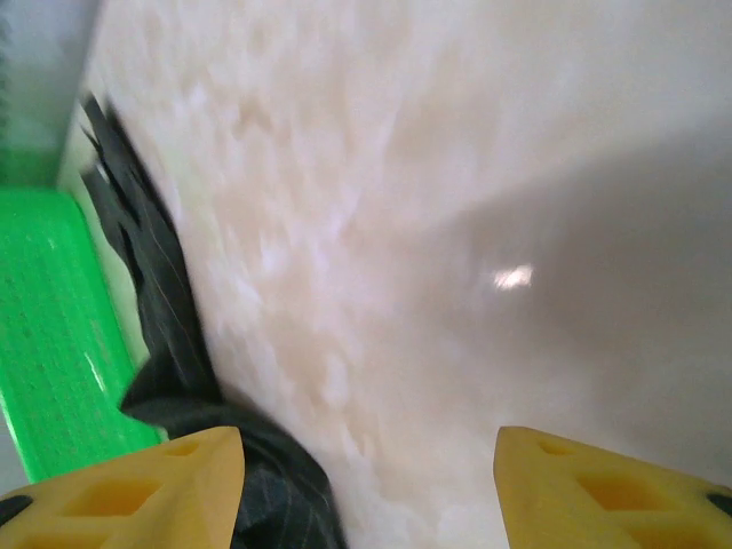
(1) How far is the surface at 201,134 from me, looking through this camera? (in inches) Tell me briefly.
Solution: The depth at the surface at 201,134 is 7.9 inches.
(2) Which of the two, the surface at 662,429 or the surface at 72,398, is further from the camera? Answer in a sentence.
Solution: Ranking the surface at 662,429 and the surface at 72,398 by depth, the farther comes out as the surface at 72,398.
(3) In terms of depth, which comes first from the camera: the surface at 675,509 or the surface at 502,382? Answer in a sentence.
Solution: Comparing the surface at 675,509 and the surface at 502,382, the smaller distance from the camera belongs to the surface at 675,509.
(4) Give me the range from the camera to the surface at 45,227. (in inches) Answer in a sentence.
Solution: The surface at 45,227 has a depth from the camera of 14.9 inches.
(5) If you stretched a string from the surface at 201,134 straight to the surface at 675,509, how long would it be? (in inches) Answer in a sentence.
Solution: The surface at 201,134 and the surface at 675,509 sit about 8.1 inches from each other.
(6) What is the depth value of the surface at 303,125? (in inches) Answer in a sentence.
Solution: The image puts the surface at 303,125 at a depth of 5.8 inches.
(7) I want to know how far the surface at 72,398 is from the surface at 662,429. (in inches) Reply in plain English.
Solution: Straight-line distance, the surface at 72,398 to the surface at 662,429: 16.8 inches.
